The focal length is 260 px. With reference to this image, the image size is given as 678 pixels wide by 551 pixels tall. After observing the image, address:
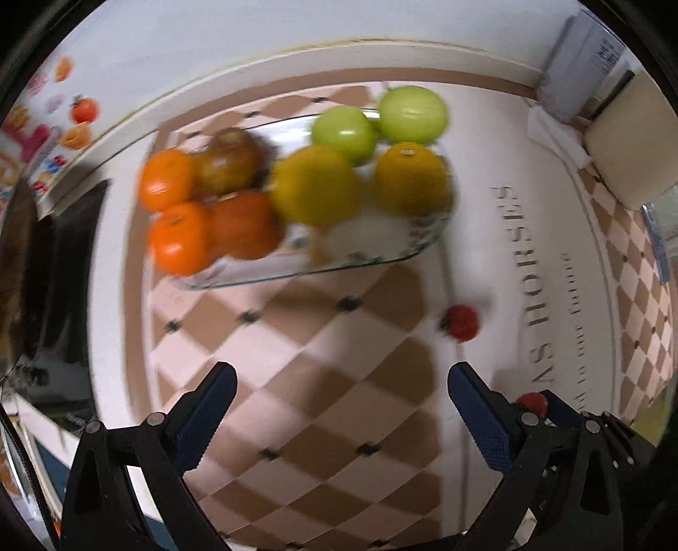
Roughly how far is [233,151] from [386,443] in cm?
26.2

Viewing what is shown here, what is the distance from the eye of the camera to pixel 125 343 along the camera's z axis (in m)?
0.212

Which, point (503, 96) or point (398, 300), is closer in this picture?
point (398, 300)

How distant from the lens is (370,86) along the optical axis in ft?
0.824

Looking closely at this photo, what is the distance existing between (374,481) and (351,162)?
0.863ft

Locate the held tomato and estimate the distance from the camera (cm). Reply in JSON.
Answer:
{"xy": [533, 402], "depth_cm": 13.9}

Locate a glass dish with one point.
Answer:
[381, 258]

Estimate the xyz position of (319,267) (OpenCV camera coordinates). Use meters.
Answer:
(-0.015, -0.014, 0.184)

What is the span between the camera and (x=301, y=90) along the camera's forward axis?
256 mm

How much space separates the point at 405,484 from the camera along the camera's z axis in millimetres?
171

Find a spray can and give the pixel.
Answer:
(580,63)

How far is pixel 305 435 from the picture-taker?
0.187 meters

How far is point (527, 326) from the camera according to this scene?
188mm

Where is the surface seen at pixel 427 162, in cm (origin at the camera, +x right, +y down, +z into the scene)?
(6.0, -8.6, 15.5)

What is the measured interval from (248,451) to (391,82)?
43.9 cm

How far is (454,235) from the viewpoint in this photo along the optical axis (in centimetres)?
20.8

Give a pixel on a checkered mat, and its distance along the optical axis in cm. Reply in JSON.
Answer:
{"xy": [318, 360], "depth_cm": 19.8}

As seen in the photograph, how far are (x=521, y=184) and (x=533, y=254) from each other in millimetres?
81

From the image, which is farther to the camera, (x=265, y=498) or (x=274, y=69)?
(x=274, y=69)

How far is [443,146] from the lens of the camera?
0.744ft

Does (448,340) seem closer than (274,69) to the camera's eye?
Yes
